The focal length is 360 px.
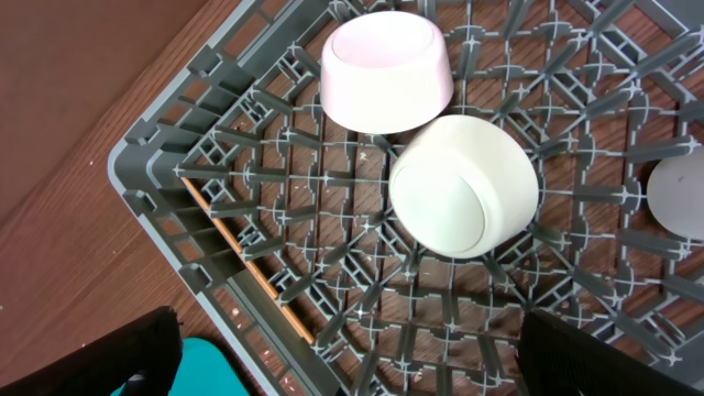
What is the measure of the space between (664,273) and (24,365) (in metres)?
0.805

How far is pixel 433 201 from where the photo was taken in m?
0.271

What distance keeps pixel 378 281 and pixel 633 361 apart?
32.5 centimetres

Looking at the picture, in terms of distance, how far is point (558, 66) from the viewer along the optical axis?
0.318 m

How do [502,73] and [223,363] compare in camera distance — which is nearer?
[502,73]

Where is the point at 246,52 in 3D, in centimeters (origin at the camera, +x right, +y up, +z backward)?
(-10.2, 14.4, -35.5)

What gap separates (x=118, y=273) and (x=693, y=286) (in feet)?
2.041

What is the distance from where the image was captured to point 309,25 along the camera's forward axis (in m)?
0.385

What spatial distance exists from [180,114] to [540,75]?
1.178 feet

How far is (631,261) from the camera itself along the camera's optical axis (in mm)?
323

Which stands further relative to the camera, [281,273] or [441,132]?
[281,273]

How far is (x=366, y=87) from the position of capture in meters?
0.270

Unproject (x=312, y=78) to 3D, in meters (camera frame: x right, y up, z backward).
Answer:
(-0.039, 0.130, -0.393)

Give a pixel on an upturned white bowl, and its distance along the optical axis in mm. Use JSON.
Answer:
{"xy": [462, 188], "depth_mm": 250}

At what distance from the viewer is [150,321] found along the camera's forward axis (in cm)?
8.3

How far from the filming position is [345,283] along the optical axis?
391 mm

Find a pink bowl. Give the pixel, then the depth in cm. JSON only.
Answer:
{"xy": [385, 72], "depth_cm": 26.2}

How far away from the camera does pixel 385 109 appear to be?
27.6cm

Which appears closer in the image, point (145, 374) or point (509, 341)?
point (145, 374)
